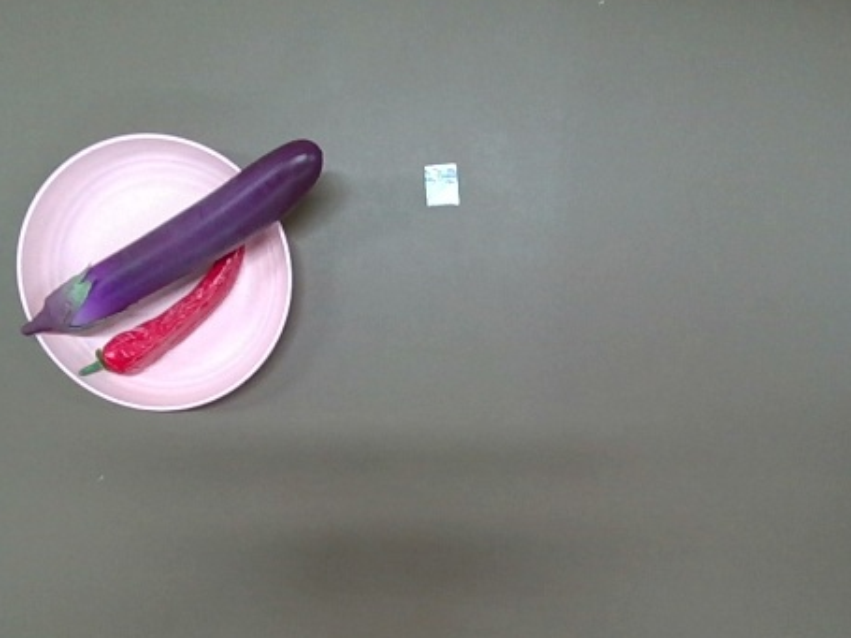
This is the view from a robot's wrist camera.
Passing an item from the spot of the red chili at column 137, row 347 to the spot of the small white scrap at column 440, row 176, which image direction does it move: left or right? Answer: Right.
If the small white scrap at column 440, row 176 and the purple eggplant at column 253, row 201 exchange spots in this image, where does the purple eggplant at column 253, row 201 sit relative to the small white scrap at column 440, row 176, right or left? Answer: Right.
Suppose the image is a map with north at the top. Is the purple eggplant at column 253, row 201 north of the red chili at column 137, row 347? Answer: Yes.
